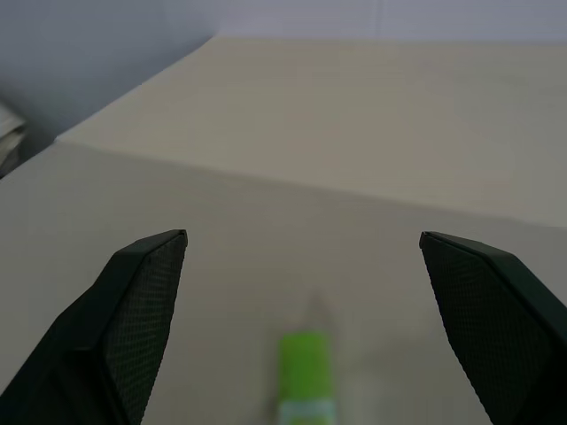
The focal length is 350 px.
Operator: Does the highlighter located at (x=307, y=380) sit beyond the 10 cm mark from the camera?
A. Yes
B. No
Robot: A
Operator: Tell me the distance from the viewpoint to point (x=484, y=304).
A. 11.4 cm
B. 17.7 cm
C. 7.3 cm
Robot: C
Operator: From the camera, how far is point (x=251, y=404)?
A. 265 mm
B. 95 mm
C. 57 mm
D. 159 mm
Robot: D
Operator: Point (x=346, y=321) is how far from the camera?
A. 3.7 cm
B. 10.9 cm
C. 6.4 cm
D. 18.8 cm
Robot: D
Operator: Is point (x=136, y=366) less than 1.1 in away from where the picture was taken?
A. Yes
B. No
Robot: B
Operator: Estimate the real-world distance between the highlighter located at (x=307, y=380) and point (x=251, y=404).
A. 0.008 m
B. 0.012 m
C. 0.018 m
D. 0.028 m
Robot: D
